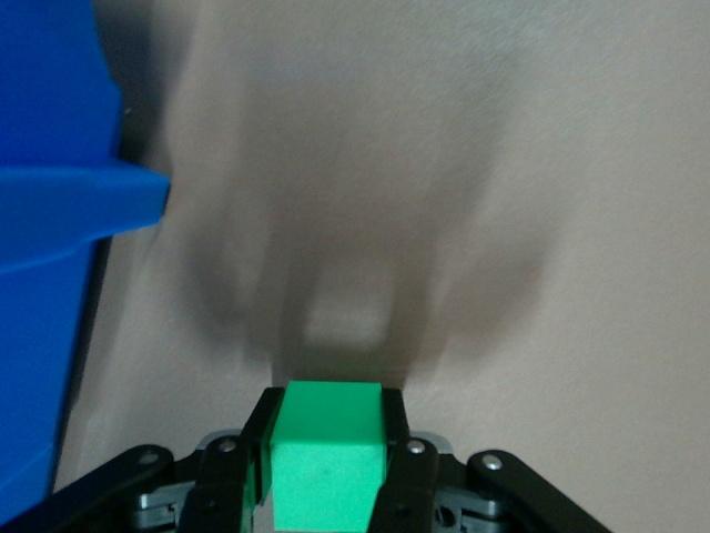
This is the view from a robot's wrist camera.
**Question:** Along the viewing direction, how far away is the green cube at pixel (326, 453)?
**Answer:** It's 123 mm away.

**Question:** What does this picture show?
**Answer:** A black gripper holds a green block over a plain greyish-beige surface, with a blue object at the left.

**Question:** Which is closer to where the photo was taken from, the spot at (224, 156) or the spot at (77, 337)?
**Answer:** The spot at (224, 156) is nearer the lens.

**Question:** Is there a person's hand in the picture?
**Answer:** No, there isn't.

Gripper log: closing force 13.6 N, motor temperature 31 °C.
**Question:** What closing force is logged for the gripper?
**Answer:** 13.6 N

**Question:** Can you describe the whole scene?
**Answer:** A black two-fingered gripper at the bottom of the view has a bright green block between its fingers. Beneath it is a plain greyish-beige surface with soft, overlapping shadows. Part of a smooth blue object with a jutting edge comes in from the left.

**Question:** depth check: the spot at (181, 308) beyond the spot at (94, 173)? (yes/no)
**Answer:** Yes

